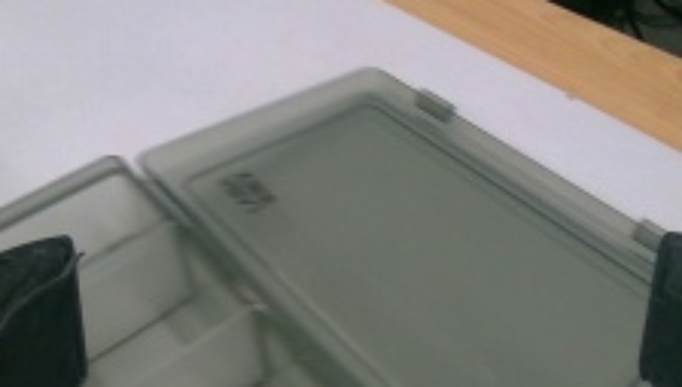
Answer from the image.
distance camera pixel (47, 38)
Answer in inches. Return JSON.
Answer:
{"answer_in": 15.7}
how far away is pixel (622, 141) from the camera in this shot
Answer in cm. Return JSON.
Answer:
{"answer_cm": 31.2}
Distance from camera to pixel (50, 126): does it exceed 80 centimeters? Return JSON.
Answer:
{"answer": false}
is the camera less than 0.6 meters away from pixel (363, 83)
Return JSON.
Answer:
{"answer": true}
